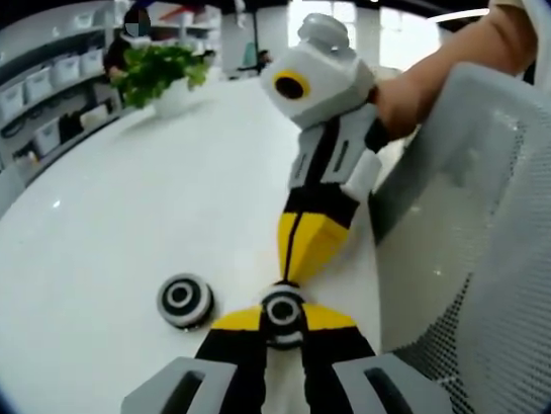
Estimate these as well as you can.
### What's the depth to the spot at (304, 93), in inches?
5.4 inches

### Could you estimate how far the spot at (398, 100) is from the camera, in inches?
6.0 inches

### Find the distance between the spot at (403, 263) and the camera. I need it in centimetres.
17.6 centimetres

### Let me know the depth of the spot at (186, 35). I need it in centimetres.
248.1 centimetres

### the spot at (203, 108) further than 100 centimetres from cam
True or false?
False

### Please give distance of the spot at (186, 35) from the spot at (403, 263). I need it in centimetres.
401.3 centimetres

